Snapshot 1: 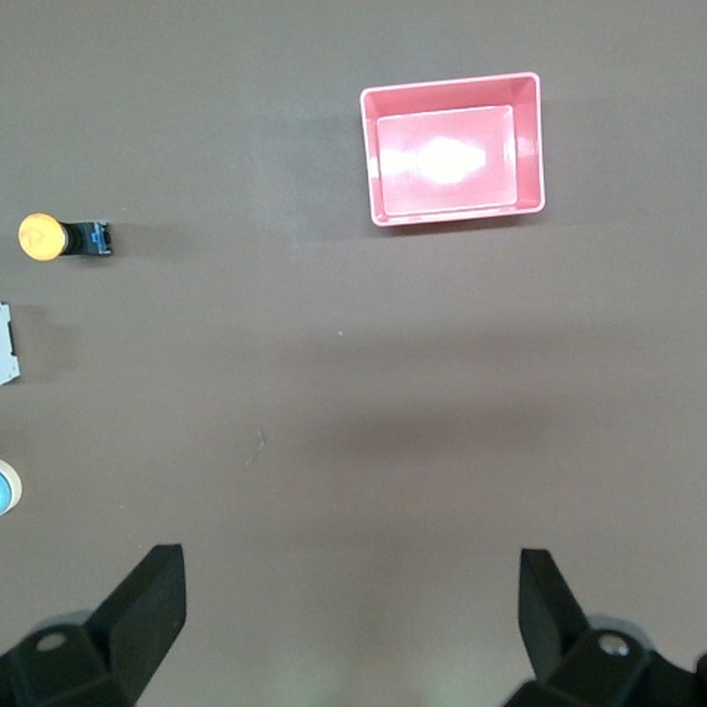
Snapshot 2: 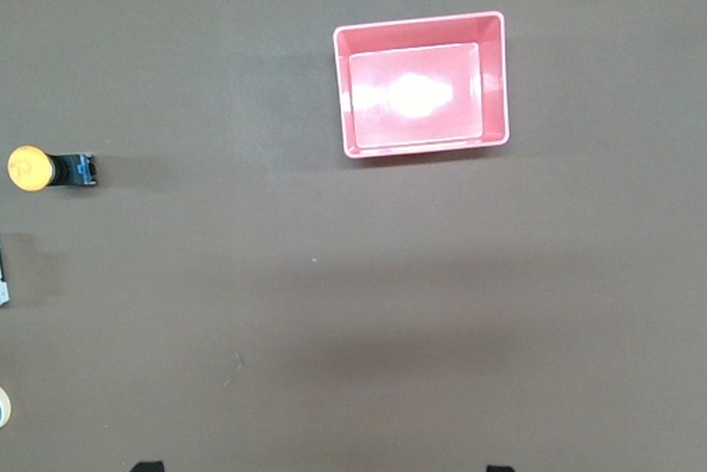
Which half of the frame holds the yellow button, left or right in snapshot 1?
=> left
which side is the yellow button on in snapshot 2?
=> left
